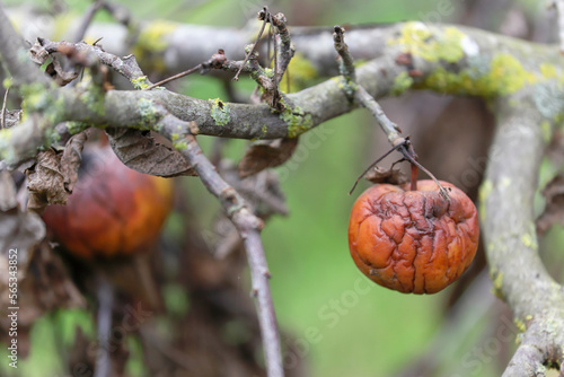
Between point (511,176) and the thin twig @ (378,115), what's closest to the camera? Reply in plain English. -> Of the two, point (511,176) and the thin twig @ (378,115), the one nearest the camera is the thin twig @ (378,115).
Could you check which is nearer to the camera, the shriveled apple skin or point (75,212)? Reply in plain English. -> Looking at the shriveled apple skin and point (75,212), what sits nearer the lens is the shriveled apple skin.
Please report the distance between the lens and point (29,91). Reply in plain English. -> As far as I can tell, point (29,91) is 29.3 cm from the camera.
